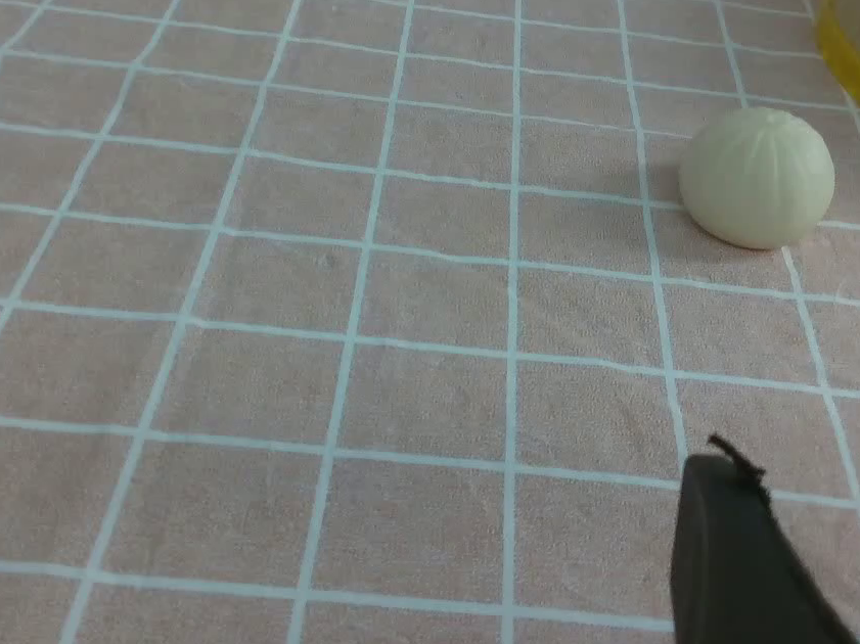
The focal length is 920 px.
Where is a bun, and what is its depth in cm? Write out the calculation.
Pixel: (757, 178)
Opposite edges: (678, 178), (834, 178)
Size in the image = 834 - 678 = 156 px
True size ≈ 5.1 cm
Depth = focal length · true size / size in the image = 920 · 5.1 / 156 = 30.1 cm
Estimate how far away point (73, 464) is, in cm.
22.9
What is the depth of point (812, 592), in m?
0.083
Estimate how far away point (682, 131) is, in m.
0.366
